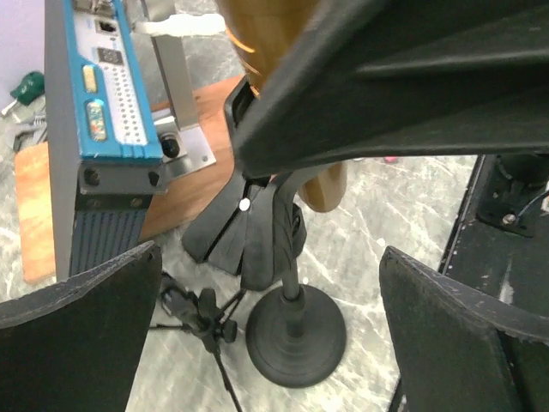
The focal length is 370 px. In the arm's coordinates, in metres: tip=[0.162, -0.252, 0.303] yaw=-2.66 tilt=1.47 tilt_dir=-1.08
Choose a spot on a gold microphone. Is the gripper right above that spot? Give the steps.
Gold microphone: at (264, 21)
Spot straight below the gripper: (287, 374)
Gap right in the picture ≈ 0.003 m
Gap up in the picture ≈ 0.025 m
Picture right, in the arm's axes = (cos(yaw), sin(yaw)) = (cos(-2.66), sin(-2.66)) = (-0.886, -0.463)
Picture up, in the arm's axes = (-sin(yaw), cos(yaw)) = (0.463, -0.886)
Move = gap right × picture right + gap up × picture up = 0.003 × (-0.886, -0.463) + 0.025 × (0.463, -0.886) = (0.009, -0.024) m
Goal = tip + move = (0.162, -0.252) + (0.009, -0.024) = (0.171, -0.276) m
Length of the move = √(0.009² + (-0.024)²) = 0.026 m
Lined up (within 0.02 m)? 0.026 ≥ 0.02, so no
